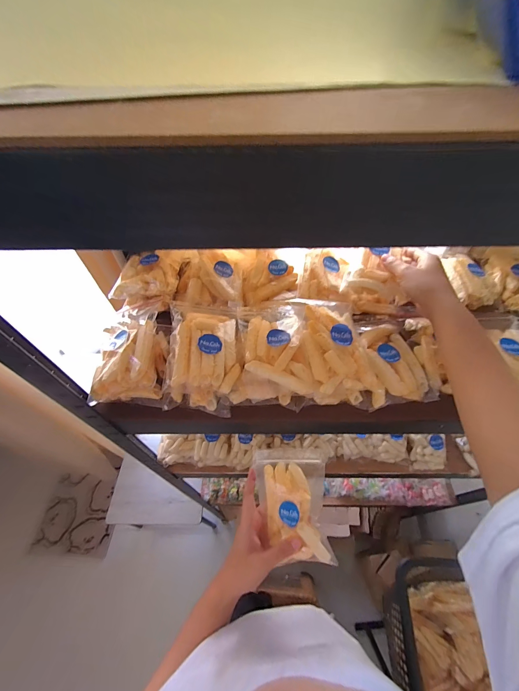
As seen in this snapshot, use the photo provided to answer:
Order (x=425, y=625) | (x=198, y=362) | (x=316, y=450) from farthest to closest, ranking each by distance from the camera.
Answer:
1. (x=425, y=625)
2. (x=316, y=450)
3. (x=198, y=362)

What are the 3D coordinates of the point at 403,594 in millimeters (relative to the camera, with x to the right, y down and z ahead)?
(367, 634, 745)

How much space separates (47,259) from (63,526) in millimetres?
1734

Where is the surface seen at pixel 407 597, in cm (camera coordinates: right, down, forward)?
(36.9, 62.8, 72.9)

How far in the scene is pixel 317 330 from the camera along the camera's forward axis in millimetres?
349

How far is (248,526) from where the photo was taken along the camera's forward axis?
0.387 metres

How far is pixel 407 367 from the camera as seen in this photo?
375 mm

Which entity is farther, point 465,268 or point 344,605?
point 344,605

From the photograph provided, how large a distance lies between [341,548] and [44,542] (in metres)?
1.729

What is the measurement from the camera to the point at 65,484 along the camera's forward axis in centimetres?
189.9

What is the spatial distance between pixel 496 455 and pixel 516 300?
332mm

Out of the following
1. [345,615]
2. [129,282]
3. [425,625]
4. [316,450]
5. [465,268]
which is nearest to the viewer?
[129,282]

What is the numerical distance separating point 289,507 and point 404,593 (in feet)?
2.142

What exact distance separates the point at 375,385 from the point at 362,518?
1.540 m

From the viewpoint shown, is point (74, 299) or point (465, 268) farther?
point (74, 299)

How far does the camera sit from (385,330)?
414 millimetres

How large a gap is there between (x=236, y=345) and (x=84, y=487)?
2095 millimetres

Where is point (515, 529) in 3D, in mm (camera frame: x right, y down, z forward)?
(201, 144, 229)

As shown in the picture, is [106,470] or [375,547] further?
[106,470]

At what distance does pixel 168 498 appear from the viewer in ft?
4.326

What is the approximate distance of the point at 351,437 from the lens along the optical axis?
60.6cm

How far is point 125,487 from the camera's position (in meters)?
1.357

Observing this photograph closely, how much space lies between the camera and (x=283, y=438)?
2.010 feet
